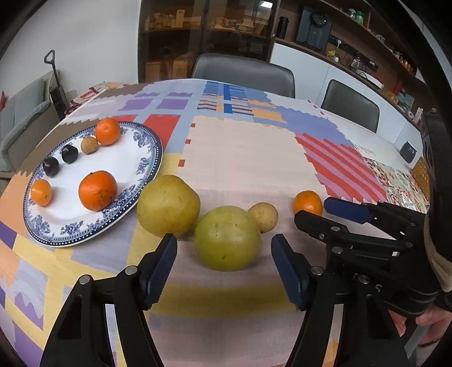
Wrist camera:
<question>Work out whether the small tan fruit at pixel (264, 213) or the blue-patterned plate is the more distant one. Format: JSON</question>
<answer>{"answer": "blue-patterned plate"}</answer>
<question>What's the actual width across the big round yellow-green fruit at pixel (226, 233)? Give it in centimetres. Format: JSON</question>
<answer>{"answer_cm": 4.4}</answer>
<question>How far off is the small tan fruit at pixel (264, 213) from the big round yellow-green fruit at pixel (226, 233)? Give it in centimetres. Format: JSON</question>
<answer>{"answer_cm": 4.9}</answer>
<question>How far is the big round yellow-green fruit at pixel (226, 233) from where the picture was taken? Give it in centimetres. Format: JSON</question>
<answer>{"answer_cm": 10.5}</answer>
